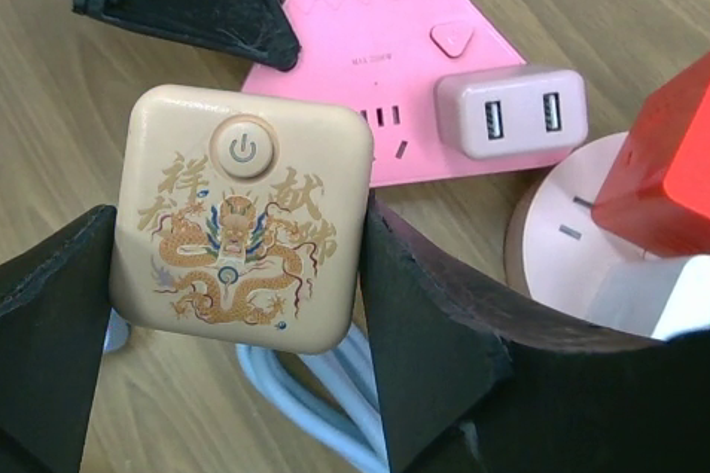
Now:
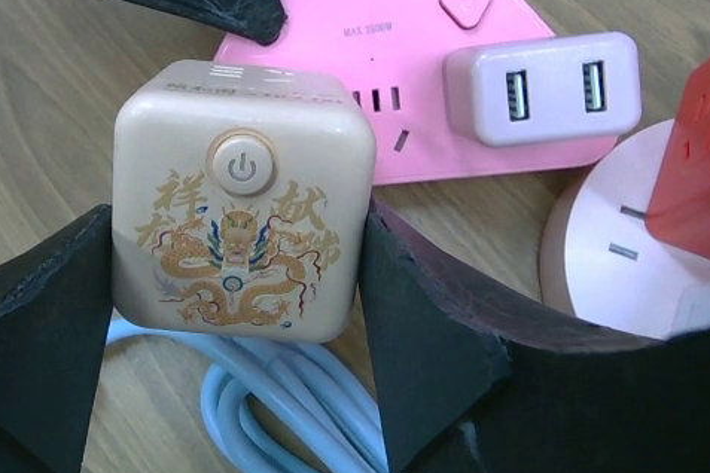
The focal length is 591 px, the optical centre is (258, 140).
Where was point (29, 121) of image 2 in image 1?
[100, 92]
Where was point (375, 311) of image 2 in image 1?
on the gripper
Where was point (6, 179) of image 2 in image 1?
[78, 140]
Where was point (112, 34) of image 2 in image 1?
hidden
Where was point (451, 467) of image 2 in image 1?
on the gripper
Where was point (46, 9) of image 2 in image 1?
out of view
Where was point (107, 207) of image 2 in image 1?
on the gripper
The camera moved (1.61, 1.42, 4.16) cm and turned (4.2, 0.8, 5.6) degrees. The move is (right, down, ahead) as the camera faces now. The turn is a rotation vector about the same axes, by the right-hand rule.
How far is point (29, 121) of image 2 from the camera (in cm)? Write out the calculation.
In image 1: (100, 92)
Lens distortion: small
Without the rotation = (100, 92) rotated by (-4.2, -0.8, -5.6) degrees = (90, 151)
Disparity in x = 90 − 29 = 61 px
Pixels from centre = 90 − 258 = -168 px
Depth = (focal length × move right − pixels from centre × move ahead) ÷ disparity = (591 × 1.61 − (-168) × 4.16) ÷ 61 = (951.51 − (-698.88)) ÷ 61 = 1650.39 ÷ 61 = 27.1 cm
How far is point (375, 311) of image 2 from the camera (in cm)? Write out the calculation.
In image 1: it moves with the camera, so can't triangulate
Depth by eye ≈ 12.4 cm
